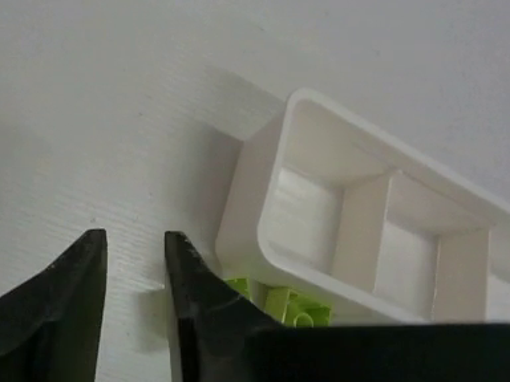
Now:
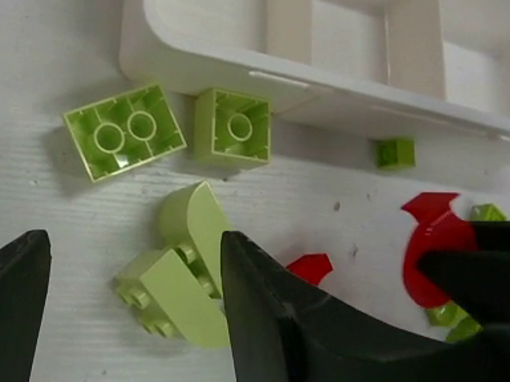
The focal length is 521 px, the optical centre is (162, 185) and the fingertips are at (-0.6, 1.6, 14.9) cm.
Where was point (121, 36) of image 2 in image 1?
[220, 224]
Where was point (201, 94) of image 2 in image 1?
[276, 287]
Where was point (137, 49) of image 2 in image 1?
[235, 246]
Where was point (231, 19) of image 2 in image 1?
[310, 224]
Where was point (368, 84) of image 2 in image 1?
[413, 316]
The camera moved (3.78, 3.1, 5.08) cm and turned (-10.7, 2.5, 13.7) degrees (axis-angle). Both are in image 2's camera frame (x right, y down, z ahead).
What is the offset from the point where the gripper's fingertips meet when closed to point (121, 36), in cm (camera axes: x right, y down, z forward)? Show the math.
Same point in image 1: (220, 224)
Lens distortion: small
Corrected for the turn = (220, 224) rotated by (10.7, -2.5, -13.7) degrees = (193, 115)
Disparity in y = 115 - 36 = 79 px
Pixels from centre = 115 - 185 = -70 px
Depth = (focal length * move down - pixels from centre * move ahead) / disparity = (521 * 3.1 - (-70) * 5.08) / 79 = (1615.1 - (-355.6)) / 79 = 1970.7 / 79 = 24.9 cm
Right of the camera = (x - centre x) * depth / focal length = (121 - 162) * 24.9 / 521 = -2.0 cm
Down from the camera = (y - centre y) * depth / focal length = (36 - 185) * 24.9 / 521 = -7.1 cm
Offset = (right, down, depth) - fingertips = (-2.0, -7.1, 24.9) - (-0.6, 1.6, 14.9) = (-1.4, -8.7, 10.0) cm
Would closing now pinch that exact spot? no
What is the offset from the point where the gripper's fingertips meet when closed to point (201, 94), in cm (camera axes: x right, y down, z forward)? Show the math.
Same point in image 1: (276, 287)
Lens distortion: small
Corrected for the turn = (276, 287) rotated by (10.7, -2.5, -13.7) degrees = (260, 162)
Disparity in y = 162 - 94 = 68 px
Pixels from centre = 162 - 185 = -23 px
Depth = (focal length * move down - pixels from centre * move ahead) / disparity = (521 * 3.1 - (-23) * 5.08) / 68 = (1615.1 - (-116.84)) / 68 = 1731.94 / 68 = 25.5 cm
Right of the camera = (x - centre x) * depth / focal length = (201 - 162) * 25.5 / 521 = 1.9 cm
Down from the camera = (y - centre y) * depth / focal length = (94 - 185) * 25.5 / 521 = -4.5 cm
Offset = (right, down, depth) - fingertips = (1.9, -4.5, 25.5) - (-0.6, 1.6, 14.9) = (2.5, -6.1, 10.6) cm
Would closing now pinch that exact spot? no
